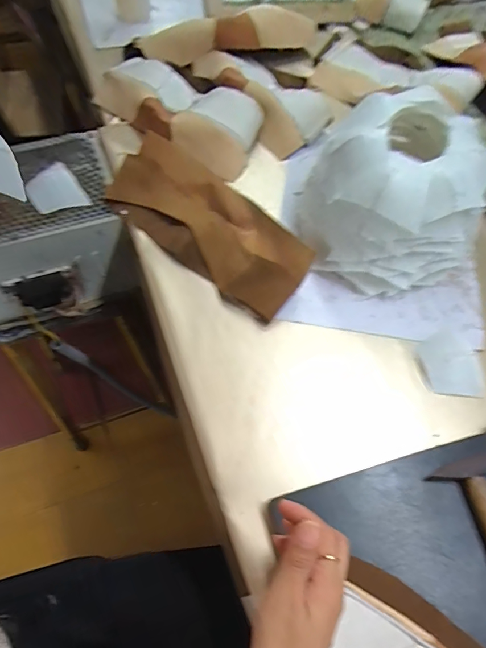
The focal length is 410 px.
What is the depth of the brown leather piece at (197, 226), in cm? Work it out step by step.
Edges: (124, 160), (292, 294)
Physical size ~ 29.8 cm
Apparent size = sqrt((292 - 124)**2 + (294 - 160)**2) = 215 px
Distance from the camera = focal length * physical size / apparent size = 410 * 29.8 / 215 = 56.8 cm
